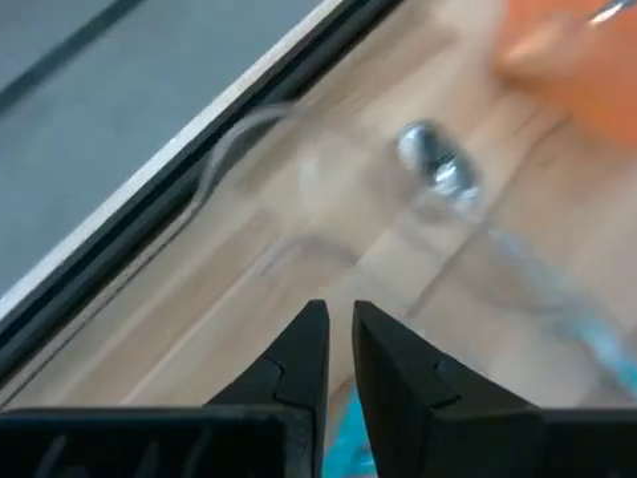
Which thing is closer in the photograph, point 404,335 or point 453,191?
point 404,335

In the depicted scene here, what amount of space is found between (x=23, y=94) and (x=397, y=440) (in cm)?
158.5

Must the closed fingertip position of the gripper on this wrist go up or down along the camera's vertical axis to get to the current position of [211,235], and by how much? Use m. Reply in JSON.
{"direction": "up", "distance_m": 0.022}

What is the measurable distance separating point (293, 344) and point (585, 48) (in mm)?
230

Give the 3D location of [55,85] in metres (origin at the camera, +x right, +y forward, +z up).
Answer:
(-0.808, 1.279, 0.470)

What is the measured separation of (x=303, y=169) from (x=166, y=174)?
0.262ft

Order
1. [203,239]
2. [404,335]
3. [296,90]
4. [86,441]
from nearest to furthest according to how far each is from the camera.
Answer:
[86,441]
[404,335]
[203,239]
[296,90]

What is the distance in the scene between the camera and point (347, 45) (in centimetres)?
27.9

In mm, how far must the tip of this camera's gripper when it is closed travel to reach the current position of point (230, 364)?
138

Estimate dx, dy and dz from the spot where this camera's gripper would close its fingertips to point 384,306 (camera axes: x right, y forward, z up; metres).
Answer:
(0.030, 0.126, -0.016)

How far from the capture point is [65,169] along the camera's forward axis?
1194 millimetres

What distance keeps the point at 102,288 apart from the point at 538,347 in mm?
240

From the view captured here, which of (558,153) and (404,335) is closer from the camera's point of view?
(404,335)

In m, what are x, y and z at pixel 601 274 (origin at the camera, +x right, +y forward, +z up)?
(0.154, 0.238, -0.019)

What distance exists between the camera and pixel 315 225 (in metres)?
0.250

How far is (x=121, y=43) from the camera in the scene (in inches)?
51.93

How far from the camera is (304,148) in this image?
10.38 inches

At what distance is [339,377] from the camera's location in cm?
22.5

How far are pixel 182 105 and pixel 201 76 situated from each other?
110 mm

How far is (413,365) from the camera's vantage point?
2.79 inches

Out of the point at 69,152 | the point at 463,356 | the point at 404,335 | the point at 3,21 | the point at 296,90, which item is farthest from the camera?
the point at 3,21

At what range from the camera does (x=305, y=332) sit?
0.083m

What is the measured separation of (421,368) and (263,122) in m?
0.221

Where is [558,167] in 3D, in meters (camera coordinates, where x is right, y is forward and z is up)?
(0.140, 0.256, 0.042)

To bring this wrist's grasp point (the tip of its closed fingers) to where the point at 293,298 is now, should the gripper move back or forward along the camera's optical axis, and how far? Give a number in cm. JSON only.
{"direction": "forward", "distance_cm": 12.8}

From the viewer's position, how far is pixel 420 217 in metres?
0.249

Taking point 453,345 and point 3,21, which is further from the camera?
point 3,21
